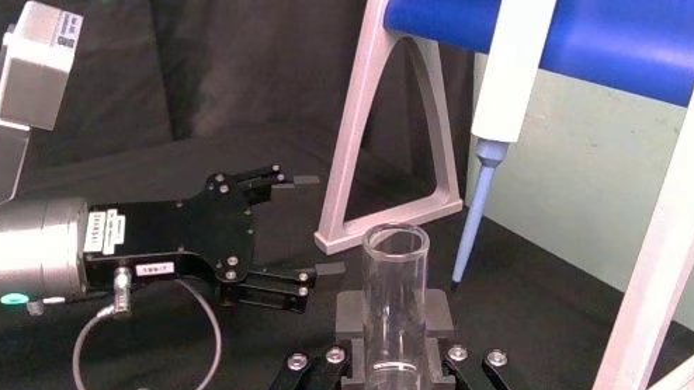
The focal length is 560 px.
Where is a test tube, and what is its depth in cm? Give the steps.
Pixel: (395, 247)
Edge pixels: (364, 322), (424, 322)
Size in pixels = 424 − 364 = 60 px
Physical size ≈ 1.6 cm
Distance = focal length × physical size ÷ size in pixels = 560 × 1.6 ÷ 60 = 14.9 cm
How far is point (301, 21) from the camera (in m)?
0.78
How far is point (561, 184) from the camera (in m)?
0.84
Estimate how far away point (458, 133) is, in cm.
93.4
